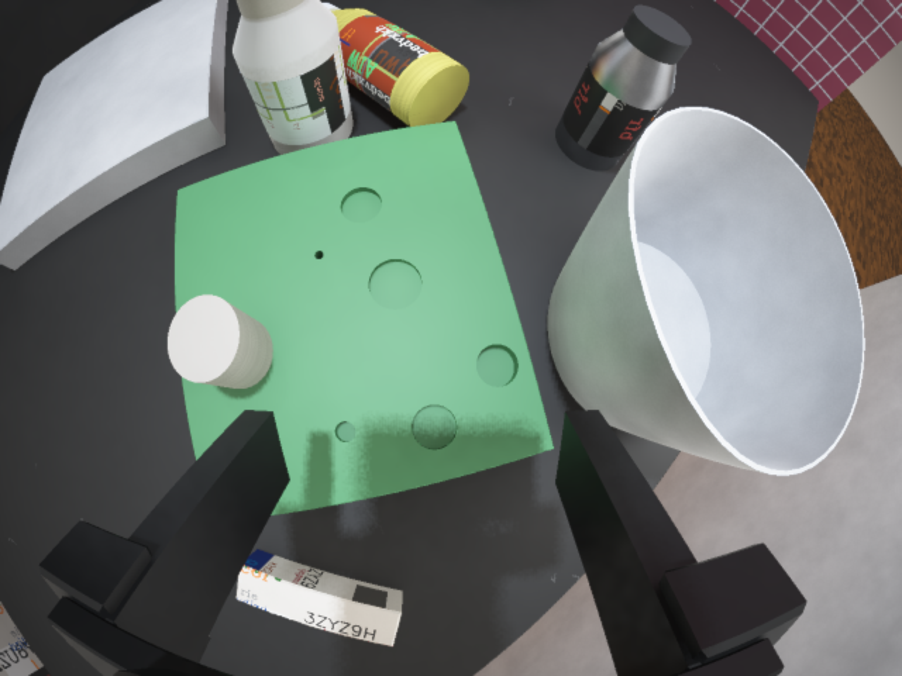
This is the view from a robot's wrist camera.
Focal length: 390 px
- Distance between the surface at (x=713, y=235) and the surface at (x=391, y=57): 18.9 centimetres
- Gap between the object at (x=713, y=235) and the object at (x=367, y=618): 11.8 centimetres
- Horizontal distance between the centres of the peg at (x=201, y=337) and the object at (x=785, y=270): 19.2 centimetres
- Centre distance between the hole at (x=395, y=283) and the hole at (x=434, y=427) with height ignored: 6.2 centimetres
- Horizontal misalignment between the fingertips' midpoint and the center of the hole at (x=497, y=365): 4.5 centimetres
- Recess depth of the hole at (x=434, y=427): 0.4 centimetres
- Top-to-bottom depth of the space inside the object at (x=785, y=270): 9.5 centimetres
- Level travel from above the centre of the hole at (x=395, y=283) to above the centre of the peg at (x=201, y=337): 7.4 centimetres
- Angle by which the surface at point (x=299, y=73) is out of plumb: 1°
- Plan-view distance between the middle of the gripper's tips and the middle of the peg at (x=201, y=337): 8.3 centimetres
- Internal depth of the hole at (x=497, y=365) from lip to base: 0.7 centimetres
